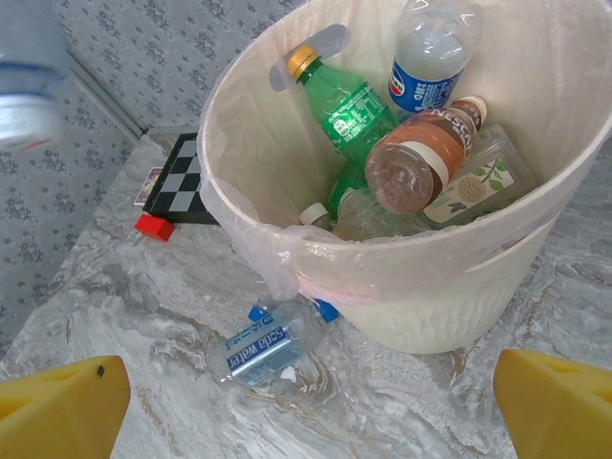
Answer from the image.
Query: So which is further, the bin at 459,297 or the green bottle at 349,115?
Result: the green bottle
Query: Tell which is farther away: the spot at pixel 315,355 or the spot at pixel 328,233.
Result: the spot at pixel 315,355
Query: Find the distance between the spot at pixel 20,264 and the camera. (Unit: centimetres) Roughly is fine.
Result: about 70 cm
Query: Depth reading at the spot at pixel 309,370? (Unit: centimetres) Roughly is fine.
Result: about 46 cm
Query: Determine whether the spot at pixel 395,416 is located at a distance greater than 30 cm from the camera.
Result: yes
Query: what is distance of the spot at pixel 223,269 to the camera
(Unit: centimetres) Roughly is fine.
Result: about 58 cm
